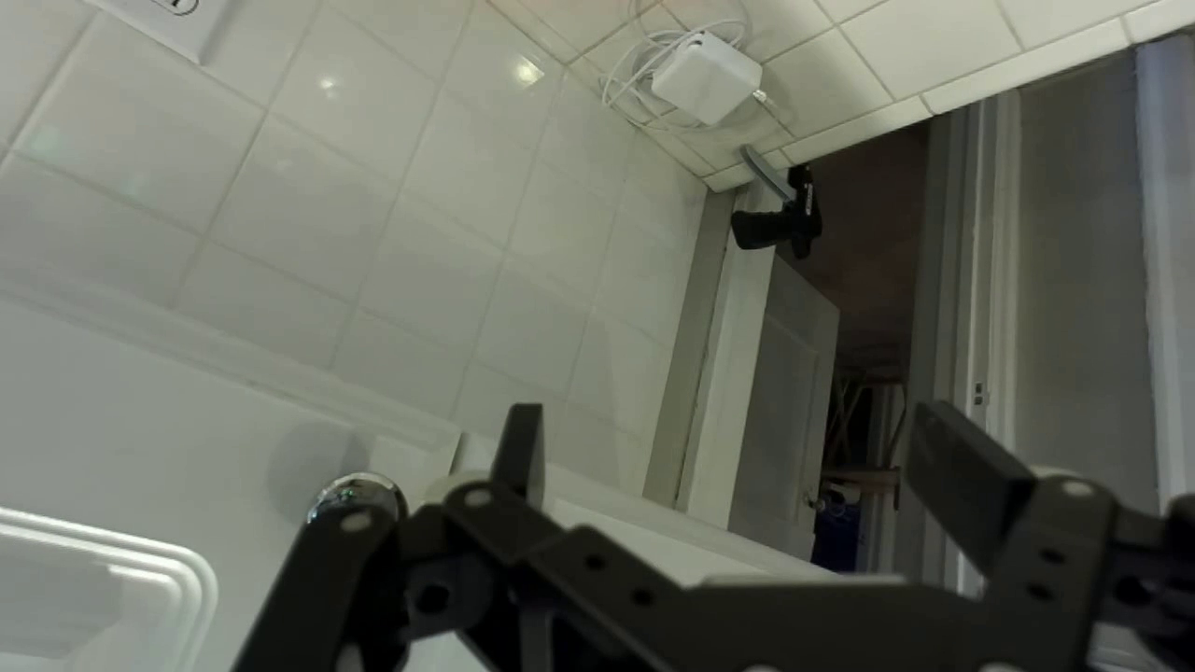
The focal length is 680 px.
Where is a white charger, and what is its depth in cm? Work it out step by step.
Position in the image: (707, 77)
Endpoints: (670, 55), (742, 102)
Size in pixels = √((742 - 670)² + (102 - 55)²) = 86 px
Real size ≈ 8.4 cm
Depth = focal length · real size / size in pixels = 680 · 8.4 / 86 = 66.4 cm
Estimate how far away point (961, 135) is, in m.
1.742
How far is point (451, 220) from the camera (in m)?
0.606
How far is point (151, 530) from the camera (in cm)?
18.2
